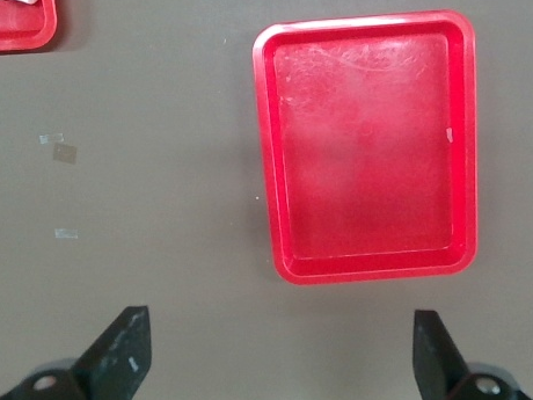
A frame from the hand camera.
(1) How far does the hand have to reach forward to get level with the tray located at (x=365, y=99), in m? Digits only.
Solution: 0.417
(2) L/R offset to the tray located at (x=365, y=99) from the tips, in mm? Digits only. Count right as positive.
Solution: 78
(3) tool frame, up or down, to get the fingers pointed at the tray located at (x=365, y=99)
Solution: up
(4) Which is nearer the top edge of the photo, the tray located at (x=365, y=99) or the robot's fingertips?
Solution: the tray located at (x=365, y=99)
